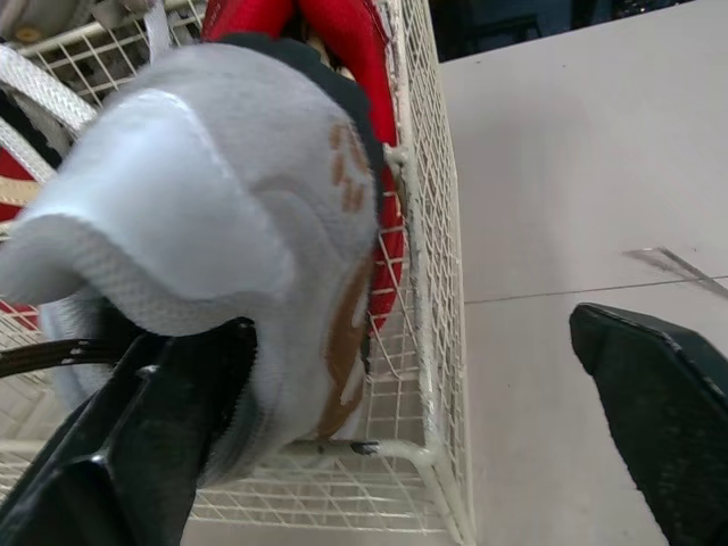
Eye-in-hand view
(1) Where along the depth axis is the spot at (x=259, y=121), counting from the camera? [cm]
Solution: 6.5
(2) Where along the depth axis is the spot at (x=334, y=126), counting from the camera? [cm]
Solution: 7.8
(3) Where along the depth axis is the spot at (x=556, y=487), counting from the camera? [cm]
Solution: 18.6
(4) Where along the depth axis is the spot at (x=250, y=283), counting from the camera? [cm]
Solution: 6.4
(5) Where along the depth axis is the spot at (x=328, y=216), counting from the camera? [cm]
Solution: 7.5
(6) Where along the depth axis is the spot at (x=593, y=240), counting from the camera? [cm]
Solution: 26.8
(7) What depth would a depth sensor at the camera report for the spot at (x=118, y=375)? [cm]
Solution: 6.1
